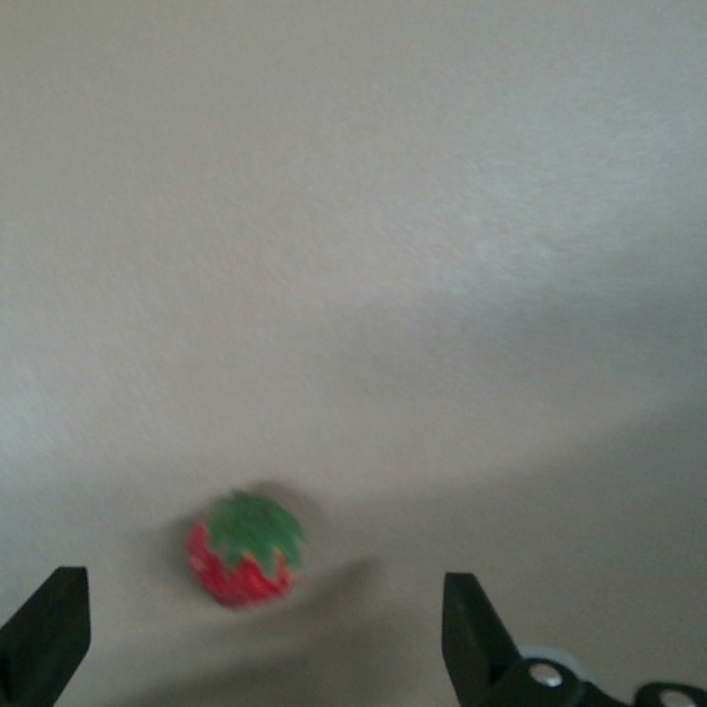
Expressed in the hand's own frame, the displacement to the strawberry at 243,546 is 0.7 centimeters left, 1.4 centimeters up and 0.8 centimeters forward.
